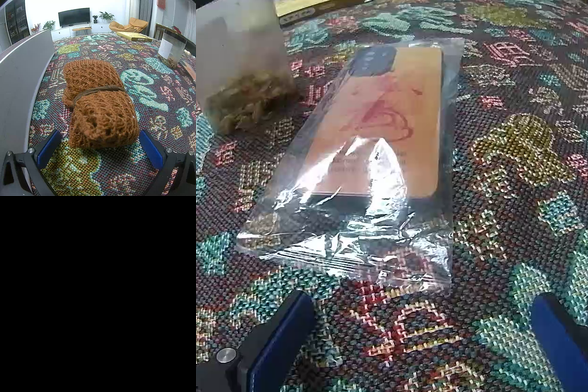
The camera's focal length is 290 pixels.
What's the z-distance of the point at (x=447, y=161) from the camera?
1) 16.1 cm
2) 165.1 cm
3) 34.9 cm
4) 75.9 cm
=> 1
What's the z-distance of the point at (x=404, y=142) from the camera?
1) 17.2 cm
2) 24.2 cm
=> 1
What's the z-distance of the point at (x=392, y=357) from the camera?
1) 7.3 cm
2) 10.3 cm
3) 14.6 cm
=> 2
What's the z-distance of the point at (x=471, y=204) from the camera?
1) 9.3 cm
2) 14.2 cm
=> 2
